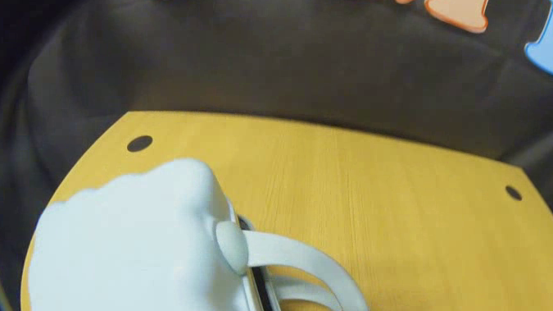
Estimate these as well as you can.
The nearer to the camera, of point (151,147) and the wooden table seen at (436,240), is the wooden table seen at (436,240).
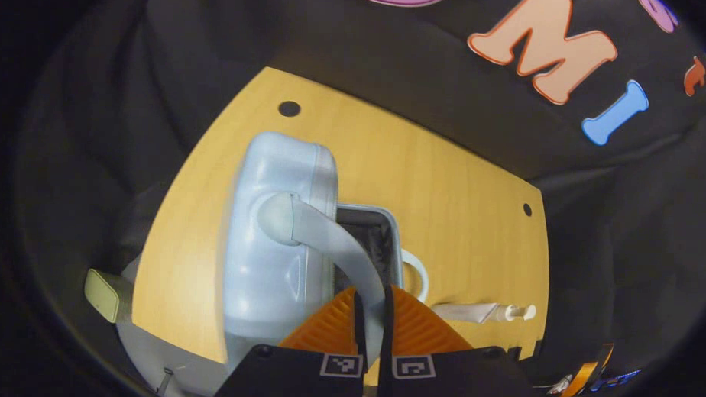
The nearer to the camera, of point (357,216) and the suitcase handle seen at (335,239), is the suitcase handle seen at (335,239).
